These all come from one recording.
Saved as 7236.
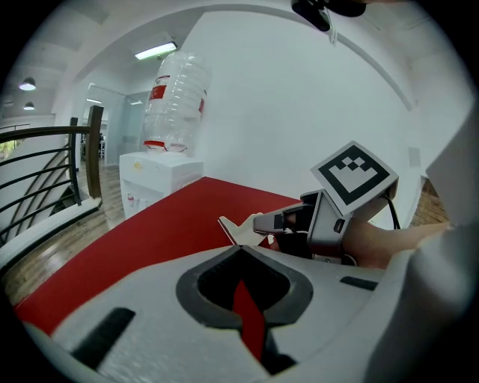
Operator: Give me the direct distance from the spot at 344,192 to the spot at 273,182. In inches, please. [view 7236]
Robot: approximately 21.5in
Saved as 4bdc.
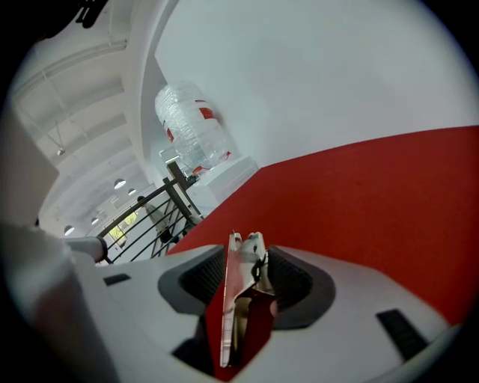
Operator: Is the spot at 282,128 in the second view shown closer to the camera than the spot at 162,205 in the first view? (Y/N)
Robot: N
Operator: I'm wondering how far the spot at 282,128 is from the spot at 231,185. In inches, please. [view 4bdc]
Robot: approximately 11.8in
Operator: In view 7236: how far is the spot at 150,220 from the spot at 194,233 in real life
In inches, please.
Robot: approximately 4.0in
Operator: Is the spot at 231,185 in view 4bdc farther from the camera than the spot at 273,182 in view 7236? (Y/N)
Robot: N
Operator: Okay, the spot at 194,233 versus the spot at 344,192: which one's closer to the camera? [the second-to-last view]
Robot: the spot at 344,192
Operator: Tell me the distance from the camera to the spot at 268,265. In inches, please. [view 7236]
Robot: approximately 2.5in
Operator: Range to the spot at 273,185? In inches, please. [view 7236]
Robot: approximately 24.3in
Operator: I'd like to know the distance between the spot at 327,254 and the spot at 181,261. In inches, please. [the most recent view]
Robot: approximately 5.4in
